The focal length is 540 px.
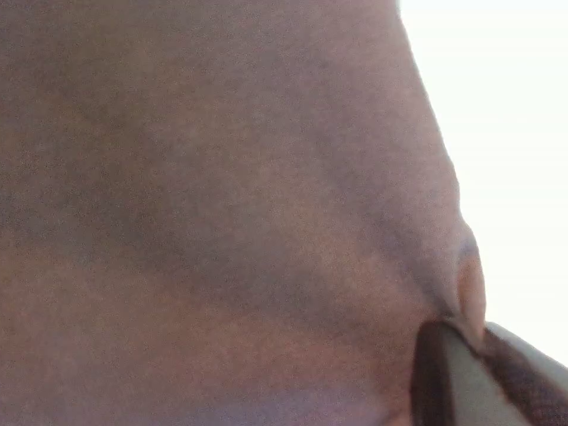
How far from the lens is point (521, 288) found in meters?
0.179

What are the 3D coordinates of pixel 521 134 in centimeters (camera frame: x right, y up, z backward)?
(7.4, 2.4, -17.1)

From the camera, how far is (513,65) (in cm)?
16.6

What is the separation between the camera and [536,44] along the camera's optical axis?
0.169 metres

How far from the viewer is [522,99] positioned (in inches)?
6.67

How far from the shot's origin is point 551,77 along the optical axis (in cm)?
17.3

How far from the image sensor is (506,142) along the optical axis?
16.9 cm

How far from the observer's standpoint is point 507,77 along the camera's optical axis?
0.545ft

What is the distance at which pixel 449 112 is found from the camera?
0.522 feet

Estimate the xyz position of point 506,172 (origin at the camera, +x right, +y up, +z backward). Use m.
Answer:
(0.069, 0.013, -0.171)

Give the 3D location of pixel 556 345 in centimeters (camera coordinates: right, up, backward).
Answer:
(9.4, -4.6, -18.9)

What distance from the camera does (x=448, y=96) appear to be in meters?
0.158
